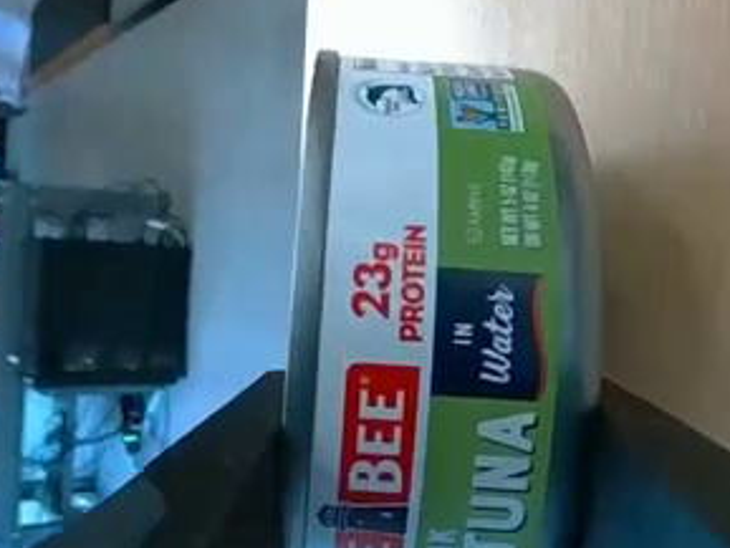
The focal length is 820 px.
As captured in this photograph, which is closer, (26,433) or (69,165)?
(26,433)

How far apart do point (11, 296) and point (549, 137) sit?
295.7 cm

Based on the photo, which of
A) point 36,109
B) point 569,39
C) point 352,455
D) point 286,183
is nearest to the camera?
point 352,455

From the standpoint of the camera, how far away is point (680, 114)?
12.8cm

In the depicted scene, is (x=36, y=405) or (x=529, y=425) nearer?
(x=529, y=425)

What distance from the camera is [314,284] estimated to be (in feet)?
0.289

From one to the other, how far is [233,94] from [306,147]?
2.572m

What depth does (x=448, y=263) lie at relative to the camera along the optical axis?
0.087 m

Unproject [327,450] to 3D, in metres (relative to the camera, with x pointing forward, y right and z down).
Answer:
(0.086, -0.004, 0.019)

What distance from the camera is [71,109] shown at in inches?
159.37

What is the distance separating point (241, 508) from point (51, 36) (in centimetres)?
483.7

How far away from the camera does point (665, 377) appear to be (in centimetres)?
12.8

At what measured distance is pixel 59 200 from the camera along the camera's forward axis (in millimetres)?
2900

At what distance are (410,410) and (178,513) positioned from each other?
2.9cm

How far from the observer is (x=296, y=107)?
2241 mm

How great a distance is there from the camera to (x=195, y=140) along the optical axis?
281.1cm

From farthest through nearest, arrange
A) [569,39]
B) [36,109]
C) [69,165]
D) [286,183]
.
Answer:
[36,109] > [69,165] > [286,183] > [569,39]

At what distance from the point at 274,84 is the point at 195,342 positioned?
0.922 meters

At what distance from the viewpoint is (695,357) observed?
0.407 ft

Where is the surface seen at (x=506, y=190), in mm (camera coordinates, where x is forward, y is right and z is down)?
(91, 16, -9)

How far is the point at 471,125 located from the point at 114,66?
3.717 meters

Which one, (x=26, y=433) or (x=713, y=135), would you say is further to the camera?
(x=26, y=433)

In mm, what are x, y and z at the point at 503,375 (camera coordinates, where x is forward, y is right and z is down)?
(86, 14, 11)
